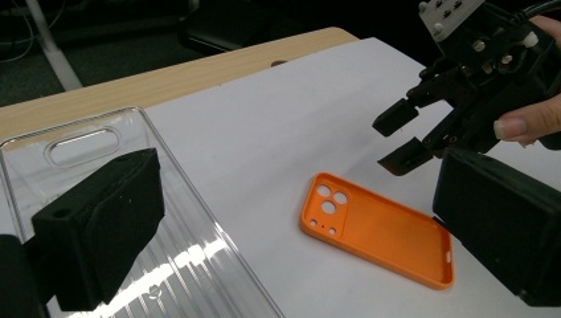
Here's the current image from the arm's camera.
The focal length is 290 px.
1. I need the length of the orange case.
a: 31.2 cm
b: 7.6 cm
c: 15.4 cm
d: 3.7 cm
c
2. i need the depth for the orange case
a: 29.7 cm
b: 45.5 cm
a
